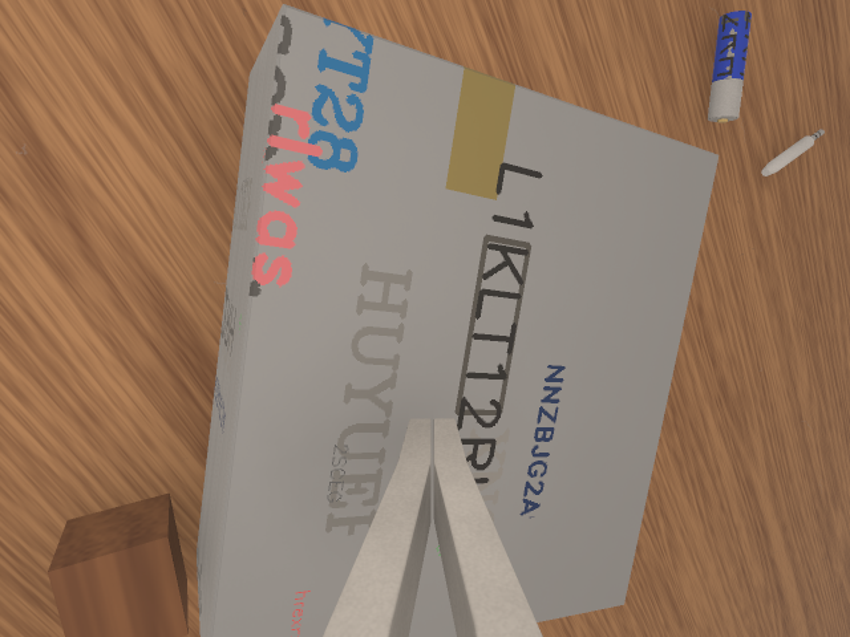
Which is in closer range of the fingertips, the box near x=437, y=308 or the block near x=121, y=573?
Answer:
Pretty sure it's the box.
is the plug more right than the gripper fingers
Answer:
yes
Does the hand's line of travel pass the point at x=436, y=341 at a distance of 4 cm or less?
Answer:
yes
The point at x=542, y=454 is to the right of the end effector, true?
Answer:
yes
